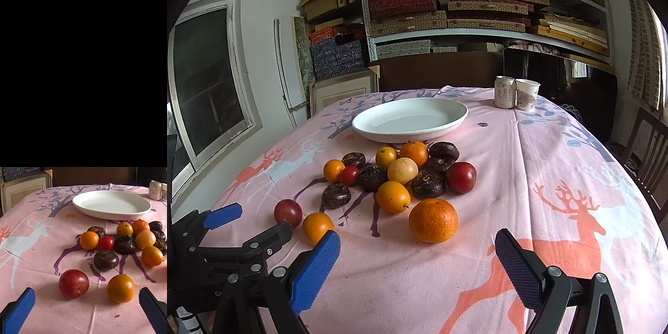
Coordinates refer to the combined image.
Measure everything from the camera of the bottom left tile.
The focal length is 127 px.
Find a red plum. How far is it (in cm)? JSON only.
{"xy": [73, 284], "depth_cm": 15.3}
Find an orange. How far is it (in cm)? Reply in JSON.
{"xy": [121, 288], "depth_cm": 14.7}
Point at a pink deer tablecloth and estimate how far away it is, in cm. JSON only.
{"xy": [16, 274], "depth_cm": 20.5}
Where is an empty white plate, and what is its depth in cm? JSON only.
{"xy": [111, 204], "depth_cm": 41.3}
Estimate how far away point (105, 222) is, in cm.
32.8
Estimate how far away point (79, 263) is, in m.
0.224
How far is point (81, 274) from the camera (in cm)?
16.4
